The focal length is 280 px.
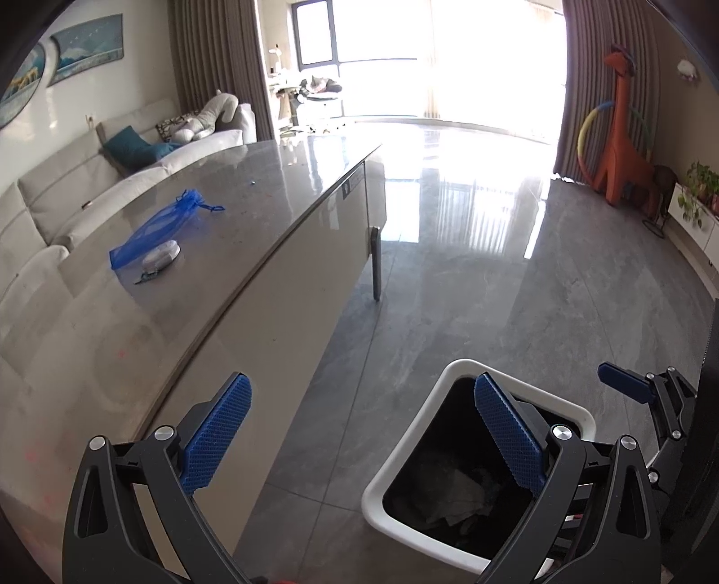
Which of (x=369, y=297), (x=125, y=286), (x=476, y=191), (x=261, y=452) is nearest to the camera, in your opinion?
(x=125, y=286)

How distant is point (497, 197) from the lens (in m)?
1.282

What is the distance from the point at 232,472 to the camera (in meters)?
0.229

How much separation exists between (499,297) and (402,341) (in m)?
0.336

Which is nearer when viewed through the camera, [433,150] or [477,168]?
[477,168]

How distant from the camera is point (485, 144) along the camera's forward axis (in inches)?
89.51

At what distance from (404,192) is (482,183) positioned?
52.4cm

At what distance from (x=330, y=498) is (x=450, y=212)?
1.158 meters

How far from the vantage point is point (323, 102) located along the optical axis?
2.693 m

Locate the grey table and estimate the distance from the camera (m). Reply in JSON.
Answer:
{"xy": [269, 188], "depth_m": 0.379}

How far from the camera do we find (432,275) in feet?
2.751

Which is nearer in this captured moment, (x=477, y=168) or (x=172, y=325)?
(x=172, y=325)

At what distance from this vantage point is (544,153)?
88.53 inches

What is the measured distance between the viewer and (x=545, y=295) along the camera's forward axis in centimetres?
72.8

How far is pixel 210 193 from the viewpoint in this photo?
41.2 cm

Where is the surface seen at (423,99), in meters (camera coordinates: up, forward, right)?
(2.616, 2.846, 0.810)

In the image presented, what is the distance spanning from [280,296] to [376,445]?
0.365m

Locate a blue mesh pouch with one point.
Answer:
[157,229]

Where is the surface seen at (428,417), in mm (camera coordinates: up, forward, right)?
(-114, 248, 66)
